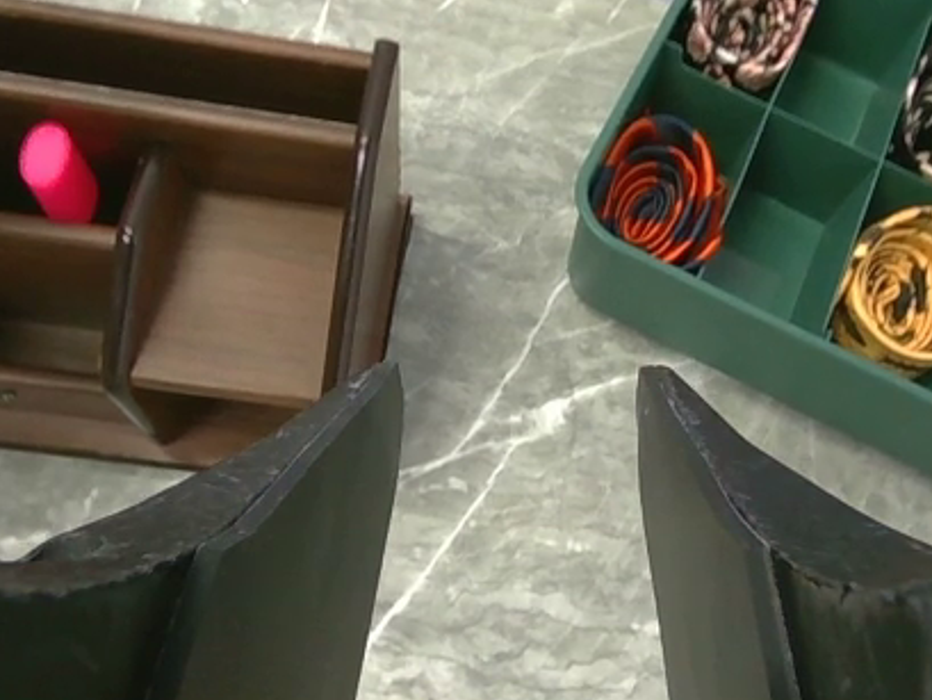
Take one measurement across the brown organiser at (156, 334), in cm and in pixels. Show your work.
Physical size ≈ 17.9 cm
Edges: (75, 452), (137, 16)
Size in pixels = √((137 - 75)² + (452 - 16)²) = 440 px
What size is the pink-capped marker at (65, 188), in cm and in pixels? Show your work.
Physical size ≈ 3.7 cm
Edges: (31, 131), (86, 223)
Size in pixels = √((86 - 31)² + (223 - 131)²) = 107 px
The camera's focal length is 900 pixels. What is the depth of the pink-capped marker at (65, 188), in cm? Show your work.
Distance = focal length · physical size / size in pixels = 900 · 3.7 / 107 = 31.1 cm
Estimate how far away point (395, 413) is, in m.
0.150
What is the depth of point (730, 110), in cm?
44.2
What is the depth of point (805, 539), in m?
0.078
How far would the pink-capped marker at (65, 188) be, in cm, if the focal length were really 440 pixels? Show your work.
Distance = focal length · physical size / size in pixels = 440 · 3.7 / 107 = 15.2 cm
